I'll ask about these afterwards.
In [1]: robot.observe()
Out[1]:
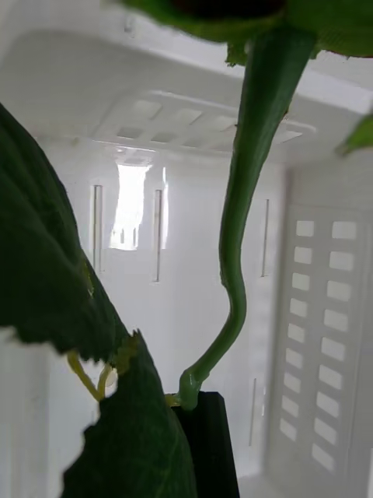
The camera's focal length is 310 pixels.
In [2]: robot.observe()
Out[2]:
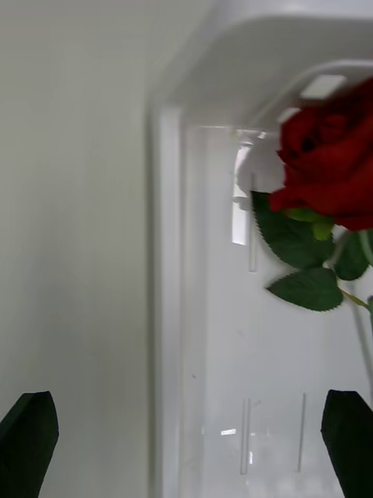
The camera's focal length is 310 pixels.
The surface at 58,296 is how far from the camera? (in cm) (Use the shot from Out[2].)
It's about 23.5 centimetres away.
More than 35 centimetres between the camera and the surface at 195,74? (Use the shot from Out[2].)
no
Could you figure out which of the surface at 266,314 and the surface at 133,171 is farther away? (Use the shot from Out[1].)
The farther one is the surface at 266,314.
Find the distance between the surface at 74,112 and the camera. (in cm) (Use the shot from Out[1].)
Looks like 17.4 centimetres.
